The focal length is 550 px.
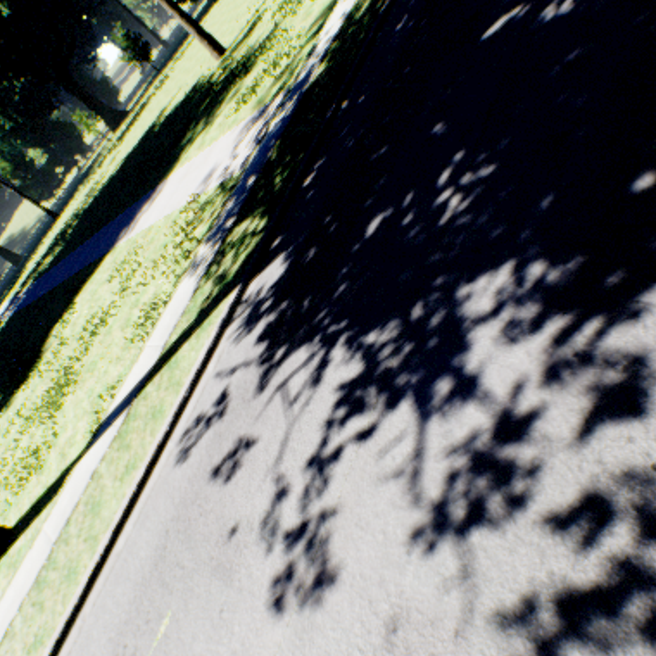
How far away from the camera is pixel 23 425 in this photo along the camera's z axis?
17002 millimetres

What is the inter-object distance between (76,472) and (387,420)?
7988mm

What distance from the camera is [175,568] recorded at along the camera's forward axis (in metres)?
6.47

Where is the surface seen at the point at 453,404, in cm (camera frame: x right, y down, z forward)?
(106, 66, 472)

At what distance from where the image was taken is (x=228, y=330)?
362 inches

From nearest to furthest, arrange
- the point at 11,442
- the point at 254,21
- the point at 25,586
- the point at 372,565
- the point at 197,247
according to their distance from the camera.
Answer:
the point at 372,565
the point at 25,586
the point at 197,247
the point at 11,442
the point at 254,21

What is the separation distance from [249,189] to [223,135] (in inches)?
277

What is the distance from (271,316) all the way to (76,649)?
17.0 feet

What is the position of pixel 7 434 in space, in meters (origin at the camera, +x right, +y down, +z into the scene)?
(-10.82, 3.58, 18.29)

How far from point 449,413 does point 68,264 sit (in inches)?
1256

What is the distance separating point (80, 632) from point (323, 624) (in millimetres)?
4743

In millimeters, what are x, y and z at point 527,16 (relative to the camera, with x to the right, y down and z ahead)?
(2629, -4125, 7460)

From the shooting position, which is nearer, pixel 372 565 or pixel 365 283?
pixel 372 565

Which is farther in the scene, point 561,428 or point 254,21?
point 254,21

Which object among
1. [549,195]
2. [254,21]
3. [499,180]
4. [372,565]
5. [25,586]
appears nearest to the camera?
[372,565]

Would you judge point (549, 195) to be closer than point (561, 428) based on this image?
No

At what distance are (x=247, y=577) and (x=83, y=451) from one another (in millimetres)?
6947

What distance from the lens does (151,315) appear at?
43.2 ft

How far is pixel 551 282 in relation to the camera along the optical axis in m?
4.67

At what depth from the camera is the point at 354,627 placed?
4.21m

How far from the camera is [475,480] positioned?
4153 millimetres

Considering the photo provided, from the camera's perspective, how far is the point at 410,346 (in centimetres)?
554

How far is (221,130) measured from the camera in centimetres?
1907
